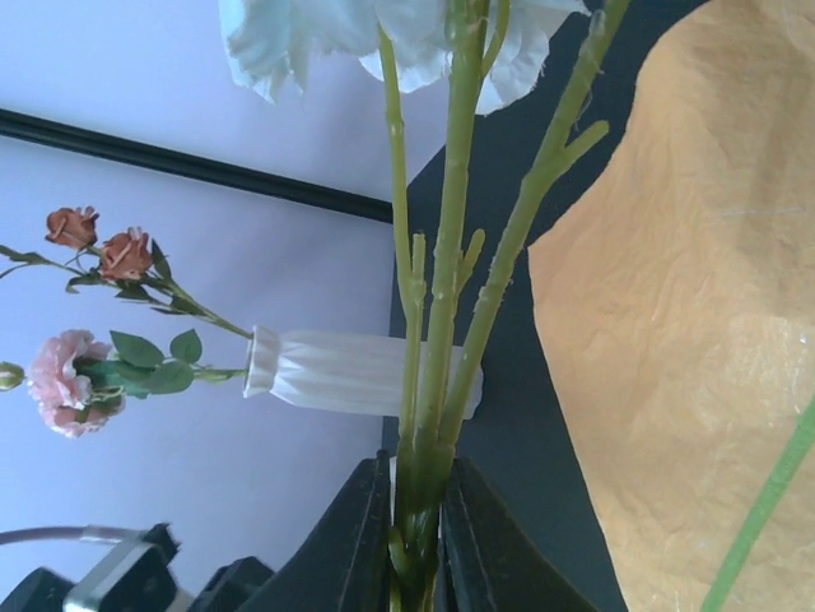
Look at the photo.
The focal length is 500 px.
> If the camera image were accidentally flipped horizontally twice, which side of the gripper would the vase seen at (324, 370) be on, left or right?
left
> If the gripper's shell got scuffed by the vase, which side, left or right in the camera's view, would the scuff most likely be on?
left
